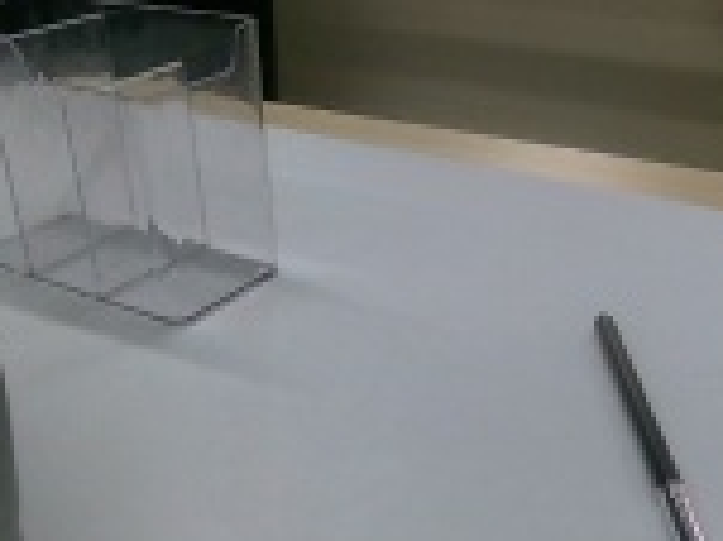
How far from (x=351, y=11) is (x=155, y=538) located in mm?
1607

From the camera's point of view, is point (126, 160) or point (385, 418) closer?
point (385, 418)

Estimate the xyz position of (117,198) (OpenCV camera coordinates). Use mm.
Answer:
(-85, -25, 374)

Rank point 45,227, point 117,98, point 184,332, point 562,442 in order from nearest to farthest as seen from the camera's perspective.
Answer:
point 562,442
point 117,98
point 184,332
point 45,227

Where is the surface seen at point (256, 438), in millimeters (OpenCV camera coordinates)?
(-31, 51, 315)

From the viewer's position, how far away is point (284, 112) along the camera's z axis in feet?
2.31

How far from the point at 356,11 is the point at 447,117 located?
23.6 centimetres

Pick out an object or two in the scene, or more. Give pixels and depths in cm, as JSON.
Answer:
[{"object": "organizer", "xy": [98, 155], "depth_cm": 37.1}]

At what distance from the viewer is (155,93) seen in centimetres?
35.4

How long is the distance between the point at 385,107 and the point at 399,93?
0.138 feet

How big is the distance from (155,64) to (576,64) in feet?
4.21

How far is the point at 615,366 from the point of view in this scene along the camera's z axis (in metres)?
0.33

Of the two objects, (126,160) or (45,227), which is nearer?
(126,160)

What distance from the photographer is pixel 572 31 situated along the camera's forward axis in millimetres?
1592

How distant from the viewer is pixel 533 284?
0.40 m

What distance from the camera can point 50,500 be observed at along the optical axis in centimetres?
29.4

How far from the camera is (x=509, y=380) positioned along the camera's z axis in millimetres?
335

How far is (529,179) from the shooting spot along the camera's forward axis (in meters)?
0.50
